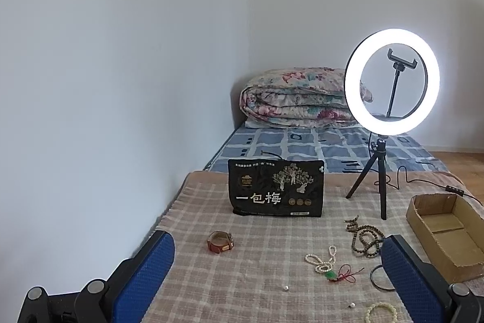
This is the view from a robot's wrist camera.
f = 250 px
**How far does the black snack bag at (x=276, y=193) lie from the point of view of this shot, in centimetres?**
61.7

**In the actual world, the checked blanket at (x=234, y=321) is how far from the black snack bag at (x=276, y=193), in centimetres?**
33.3

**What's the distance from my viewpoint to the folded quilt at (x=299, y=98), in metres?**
1.346

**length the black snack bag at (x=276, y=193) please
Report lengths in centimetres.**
23.7

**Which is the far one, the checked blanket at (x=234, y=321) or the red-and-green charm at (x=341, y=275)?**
red-and-green charm

